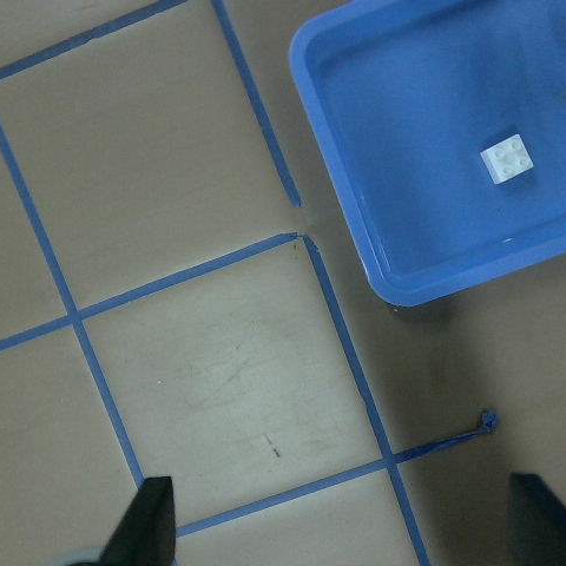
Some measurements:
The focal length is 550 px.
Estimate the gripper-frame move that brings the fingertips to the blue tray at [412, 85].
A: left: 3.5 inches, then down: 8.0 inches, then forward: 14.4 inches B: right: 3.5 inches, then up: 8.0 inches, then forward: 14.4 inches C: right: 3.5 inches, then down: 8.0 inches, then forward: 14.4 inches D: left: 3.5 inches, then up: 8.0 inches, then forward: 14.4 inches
B: right: 3.5 inches, then up: 8.0 inches, then forward: 14.4 inches
